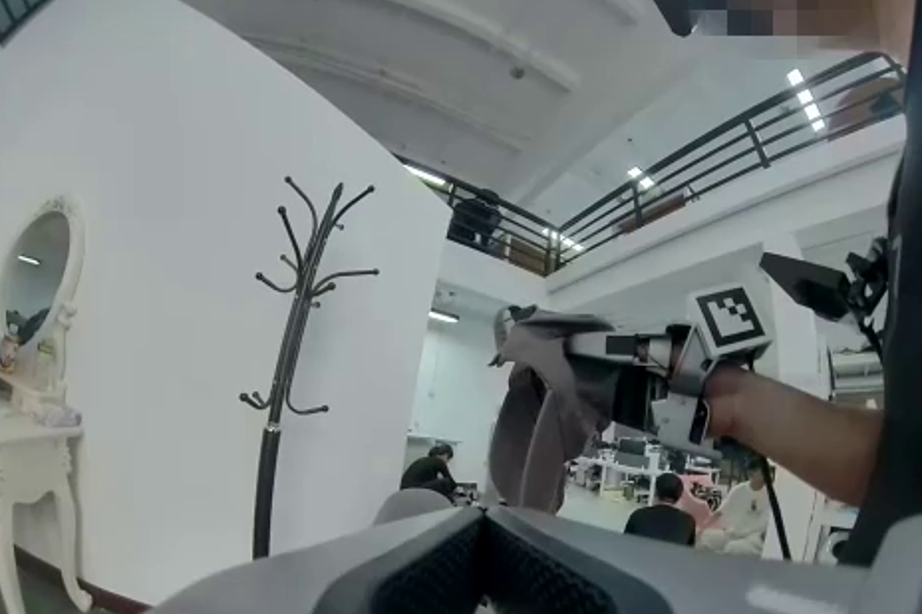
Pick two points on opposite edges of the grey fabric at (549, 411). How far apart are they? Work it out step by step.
Physical size ~ 12.4 cm
Edges: (503, 407), (608, 417)
Apparent size = sqrt((608 - 503)**2 + (417 - 407)**2) = 105 px
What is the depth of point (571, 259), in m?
3.624
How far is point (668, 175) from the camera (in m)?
2.523
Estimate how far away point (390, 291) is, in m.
1.176
